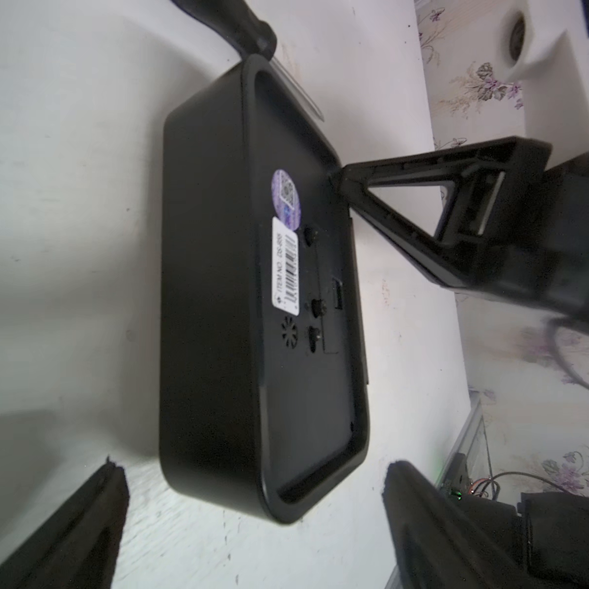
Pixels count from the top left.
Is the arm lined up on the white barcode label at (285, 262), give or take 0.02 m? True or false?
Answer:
False.
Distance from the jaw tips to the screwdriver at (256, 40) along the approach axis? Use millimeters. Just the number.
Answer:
147
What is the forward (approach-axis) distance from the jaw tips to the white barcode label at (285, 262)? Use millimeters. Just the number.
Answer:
51
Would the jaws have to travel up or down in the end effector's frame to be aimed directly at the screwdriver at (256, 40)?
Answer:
up
